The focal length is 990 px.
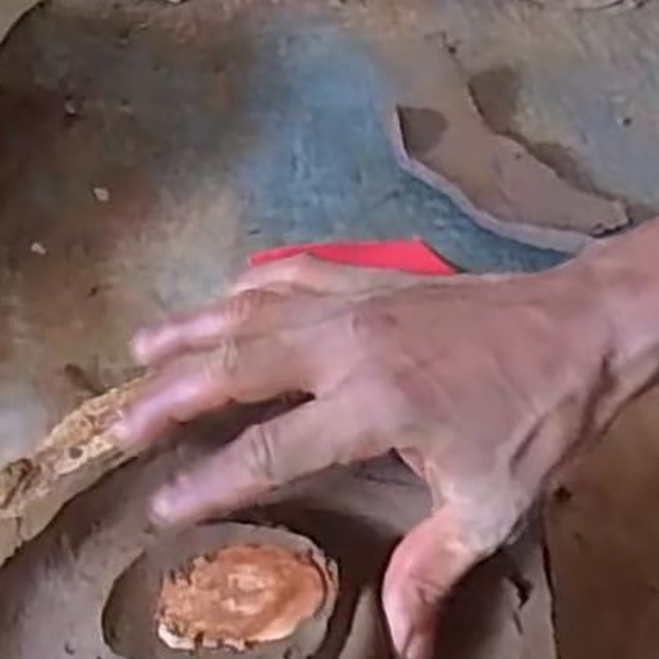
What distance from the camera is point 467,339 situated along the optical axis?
346 millimetres

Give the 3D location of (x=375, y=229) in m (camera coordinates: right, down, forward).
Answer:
(0.025, -0.057, 0.566)

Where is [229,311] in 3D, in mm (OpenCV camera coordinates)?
(-38, -7, 377)

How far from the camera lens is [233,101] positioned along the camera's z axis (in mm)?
616

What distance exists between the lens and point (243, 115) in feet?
1.999

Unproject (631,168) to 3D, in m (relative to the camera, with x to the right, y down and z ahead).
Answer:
(0.180, -0.098, 0.620)

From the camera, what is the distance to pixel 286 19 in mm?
670

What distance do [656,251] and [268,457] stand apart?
153mm

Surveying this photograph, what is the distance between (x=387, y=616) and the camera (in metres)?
0.359

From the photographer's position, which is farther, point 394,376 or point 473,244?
point 473,244

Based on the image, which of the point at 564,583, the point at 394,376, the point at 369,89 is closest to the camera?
the point at 394,376

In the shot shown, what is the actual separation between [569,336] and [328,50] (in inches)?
14.53

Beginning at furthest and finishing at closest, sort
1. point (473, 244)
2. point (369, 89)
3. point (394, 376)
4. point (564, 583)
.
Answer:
point (369, 89) → point (473, 244) → point (564, 583) → point (394, 376)

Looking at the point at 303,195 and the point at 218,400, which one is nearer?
the point at 218,400

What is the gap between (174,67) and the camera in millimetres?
625

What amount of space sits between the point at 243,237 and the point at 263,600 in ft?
0.777

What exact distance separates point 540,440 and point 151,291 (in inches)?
9.43

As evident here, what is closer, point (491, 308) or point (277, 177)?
point (491, 308)

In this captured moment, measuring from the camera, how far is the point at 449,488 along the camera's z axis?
348 millimetres

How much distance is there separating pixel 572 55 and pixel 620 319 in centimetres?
38.6

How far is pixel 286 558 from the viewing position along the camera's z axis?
36.7 centimetres

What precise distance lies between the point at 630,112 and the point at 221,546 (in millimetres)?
430

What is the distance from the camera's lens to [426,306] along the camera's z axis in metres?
0.359
